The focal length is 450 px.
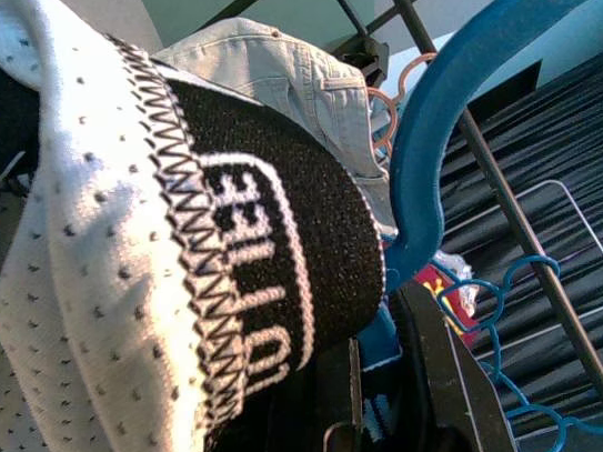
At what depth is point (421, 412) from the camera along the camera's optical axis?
6.5 centimetres

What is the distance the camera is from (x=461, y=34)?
6.0 centimetres

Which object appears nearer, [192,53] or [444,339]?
[444,339]

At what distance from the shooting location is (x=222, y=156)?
61 millimetres

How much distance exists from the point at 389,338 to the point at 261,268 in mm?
26

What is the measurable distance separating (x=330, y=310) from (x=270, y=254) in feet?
0.037

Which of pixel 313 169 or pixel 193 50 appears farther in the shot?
pixel 193 50

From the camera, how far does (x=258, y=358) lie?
64 mm

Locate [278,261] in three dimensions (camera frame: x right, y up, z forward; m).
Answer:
(-0.003, -0.005, 0.062)

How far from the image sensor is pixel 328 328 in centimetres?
6.2

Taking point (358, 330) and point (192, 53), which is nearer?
point (358, 330)

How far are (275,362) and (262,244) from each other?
1.9 centimetres

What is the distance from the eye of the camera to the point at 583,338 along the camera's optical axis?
0.424 m

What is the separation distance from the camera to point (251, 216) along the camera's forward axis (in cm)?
6.1

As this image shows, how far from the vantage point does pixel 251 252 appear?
6.1 cm

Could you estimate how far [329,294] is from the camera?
61 millimetres

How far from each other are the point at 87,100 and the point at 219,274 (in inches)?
1.10

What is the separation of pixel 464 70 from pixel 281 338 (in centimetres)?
4.5

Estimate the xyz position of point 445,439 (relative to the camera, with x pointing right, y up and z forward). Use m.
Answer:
(0.021, -0.030, 0.062)

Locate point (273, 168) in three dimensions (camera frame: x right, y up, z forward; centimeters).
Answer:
(-0.4, 0.8, 6.5)
